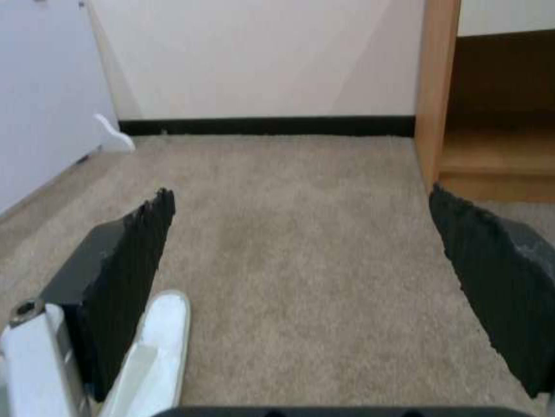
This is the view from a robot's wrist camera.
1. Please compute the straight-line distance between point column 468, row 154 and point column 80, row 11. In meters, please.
1.25 m
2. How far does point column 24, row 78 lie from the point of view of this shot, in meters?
0.91 m
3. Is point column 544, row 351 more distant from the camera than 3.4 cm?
yep
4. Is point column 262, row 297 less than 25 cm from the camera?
nope
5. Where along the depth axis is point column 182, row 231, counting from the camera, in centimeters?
75 cm
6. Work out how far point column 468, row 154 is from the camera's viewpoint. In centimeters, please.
73 cm
